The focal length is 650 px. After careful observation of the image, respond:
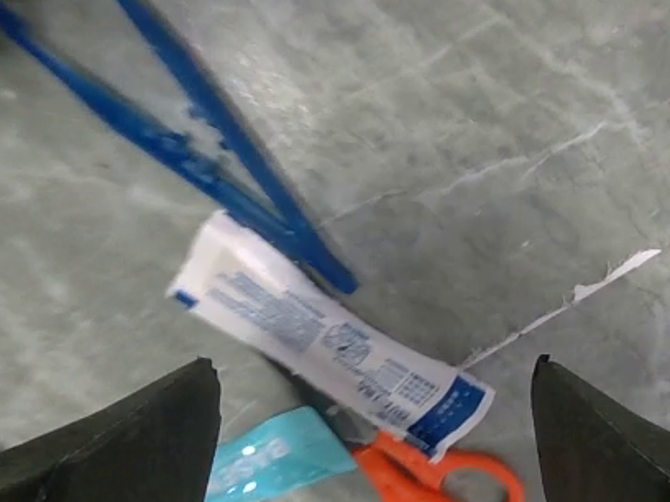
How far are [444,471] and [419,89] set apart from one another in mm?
101

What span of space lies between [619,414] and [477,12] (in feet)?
0.300

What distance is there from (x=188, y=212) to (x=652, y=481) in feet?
0.419

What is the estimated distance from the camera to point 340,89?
15.4 cm

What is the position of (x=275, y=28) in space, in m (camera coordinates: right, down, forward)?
(-0.013, -0.051, 0.154)

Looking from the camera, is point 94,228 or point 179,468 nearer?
point 179,468

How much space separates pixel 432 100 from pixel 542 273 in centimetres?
4.9

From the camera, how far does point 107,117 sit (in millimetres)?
167

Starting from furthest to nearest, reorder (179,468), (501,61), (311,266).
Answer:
(311,266) > (501,61) > (179,468)

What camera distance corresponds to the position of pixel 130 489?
10.2 cm

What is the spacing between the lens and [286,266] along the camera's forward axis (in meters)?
0.159

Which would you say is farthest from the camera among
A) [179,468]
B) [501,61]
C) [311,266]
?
[311,266]

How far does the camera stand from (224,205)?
0.543 ft

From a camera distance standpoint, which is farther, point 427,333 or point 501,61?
point 427,333

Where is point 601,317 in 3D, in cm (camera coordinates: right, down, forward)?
(6.7, 1.7, 15.5)

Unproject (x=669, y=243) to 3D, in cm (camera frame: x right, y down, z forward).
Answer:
(8.0, -0.2, 14.8)

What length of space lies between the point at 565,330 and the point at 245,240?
83 mm

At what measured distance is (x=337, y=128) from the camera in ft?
0.514

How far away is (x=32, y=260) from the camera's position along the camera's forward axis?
183 millimetres

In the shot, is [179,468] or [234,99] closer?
[179,468]

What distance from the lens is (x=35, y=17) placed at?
0.164 metres

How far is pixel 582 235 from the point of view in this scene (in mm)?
151

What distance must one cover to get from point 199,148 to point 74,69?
35mm
